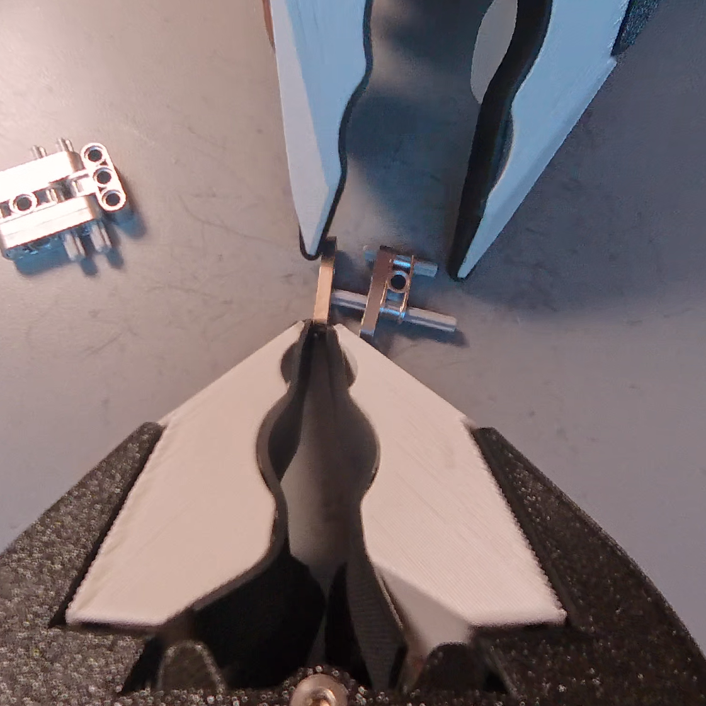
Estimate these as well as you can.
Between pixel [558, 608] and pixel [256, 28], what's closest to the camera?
pixel [558, 608]
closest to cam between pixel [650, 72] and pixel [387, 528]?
pixel [387, 528]
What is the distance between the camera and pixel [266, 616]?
approx. 70 millimetres
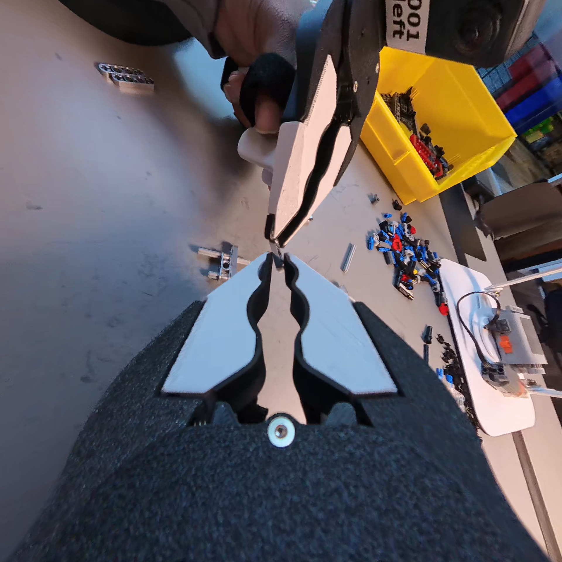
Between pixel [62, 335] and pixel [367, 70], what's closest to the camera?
pixel [62, 335]
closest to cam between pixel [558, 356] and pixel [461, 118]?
pixel [461, 118]
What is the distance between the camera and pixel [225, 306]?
approx. 94 millimetres
